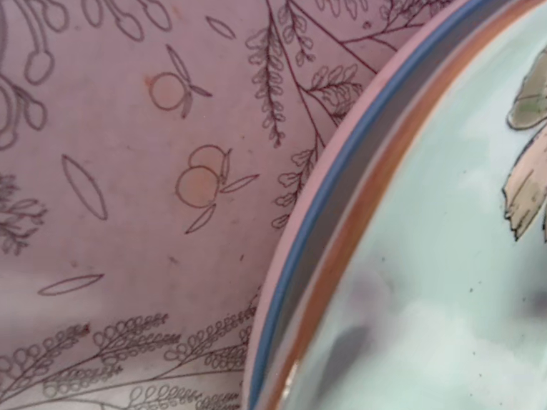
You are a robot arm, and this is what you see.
The extra depth of the spot at (x=508, y=388) over the spot at (x=195, y=183) is 68 millimetres.
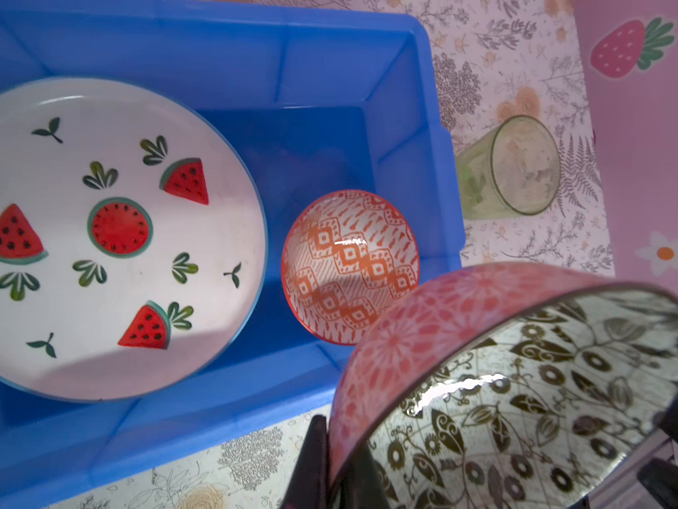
The extra depth of the spot at (x=534, y=381) over the spot at (x=368, y=400) is 54 millimetres.
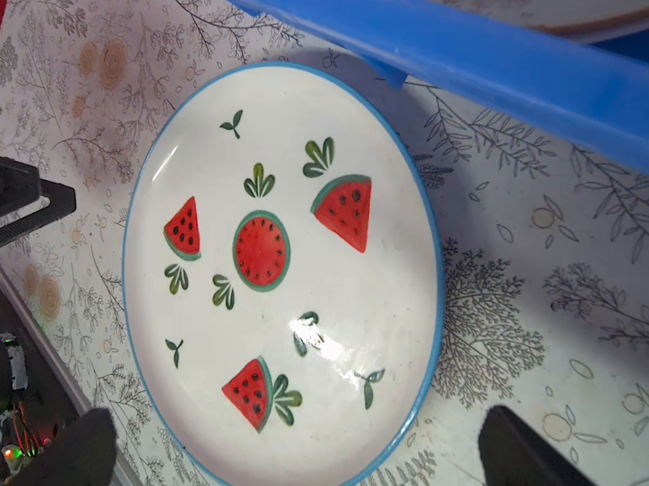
The extra depth of the spot at (x=33, y=101) over the spot at (x=79, y=403) is 48 millimetres.
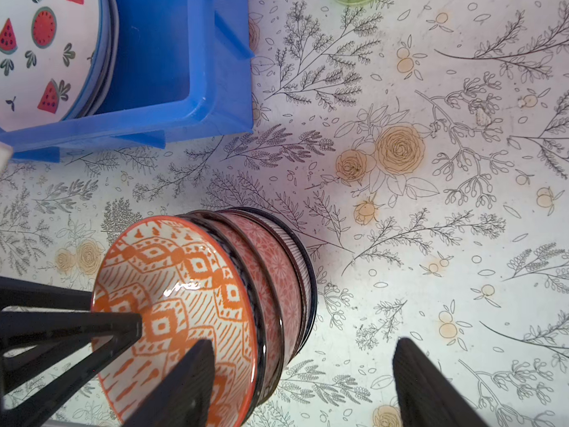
The extra depth of the spot at (x=370, y=388) over the spot at (x=253, y=382) is 104 millimetres.
